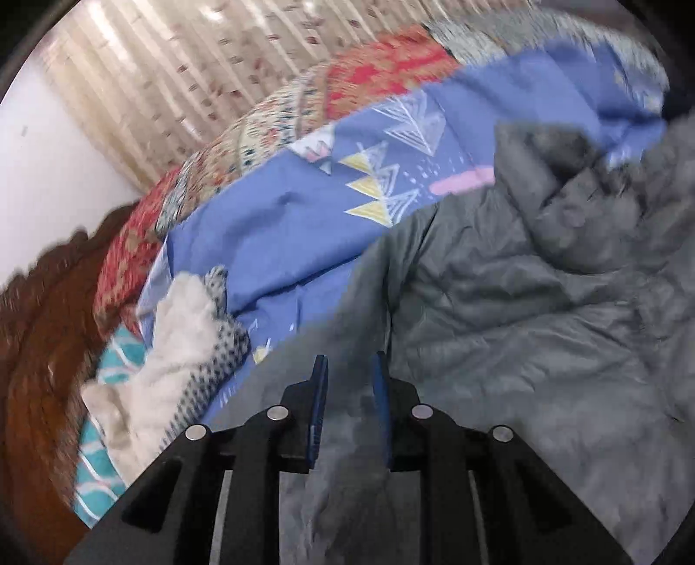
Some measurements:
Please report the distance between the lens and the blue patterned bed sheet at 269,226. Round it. 39 cm
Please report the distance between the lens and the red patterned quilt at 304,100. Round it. 40 cm
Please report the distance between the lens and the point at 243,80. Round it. 74 cm
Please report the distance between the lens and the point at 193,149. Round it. 95 cm
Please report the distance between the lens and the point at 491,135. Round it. 26 cm
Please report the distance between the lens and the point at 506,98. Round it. 24 cm
